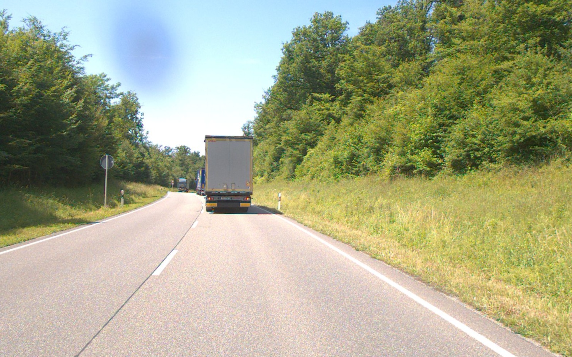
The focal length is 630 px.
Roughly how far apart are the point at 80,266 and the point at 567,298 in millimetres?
8288

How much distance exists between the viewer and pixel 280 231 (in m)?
21.0

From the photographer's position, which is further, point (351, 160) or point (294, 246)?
point (351, 160)

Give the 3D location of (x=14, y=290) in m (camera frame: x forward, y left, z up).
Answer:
(8.80, 3.87, -1.53)

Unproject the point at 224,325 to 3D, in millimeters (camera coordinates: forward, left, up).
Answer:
(6735, 659, -1510)

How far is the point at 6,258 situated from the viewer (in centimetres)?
1291

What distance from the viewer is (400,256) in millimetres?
13763

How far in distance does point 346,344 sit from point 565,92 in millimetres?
22532

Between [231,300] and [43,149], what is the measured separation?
32350 millimetres

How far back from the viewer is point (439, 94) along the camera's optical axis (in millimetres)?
31473

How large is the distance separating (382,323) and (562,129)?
1946 cm

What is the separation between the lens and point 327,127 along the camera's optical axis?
67925mm

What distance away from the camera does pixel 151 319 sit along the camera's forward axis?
23.1ft

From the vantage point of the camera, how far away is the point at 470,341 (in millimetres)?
6283

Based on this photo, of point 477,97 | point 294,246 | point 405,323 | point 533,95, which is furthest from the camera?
point 477,97

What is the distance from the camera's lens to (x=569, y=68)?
30211 millimetres

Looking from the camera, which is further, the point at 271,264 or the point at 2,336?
the point at 271,264

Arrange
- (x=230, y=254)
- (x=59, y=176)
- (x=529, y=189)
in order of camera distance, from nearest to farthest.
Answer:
1. (x=230, y=254)
2. (x=529, y=189)
3. (x=59, y=176)

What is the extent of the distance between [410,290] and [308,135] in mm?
67191

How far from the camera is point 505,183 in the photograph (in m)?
23.9

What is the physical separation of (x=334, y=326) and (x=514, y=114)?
19.4 metres

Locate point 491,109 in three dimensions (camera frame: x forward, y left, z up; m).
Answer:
(27.41, -8.83, 2.82)

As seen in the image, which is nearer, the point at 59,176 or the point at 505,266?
the point at 505,266
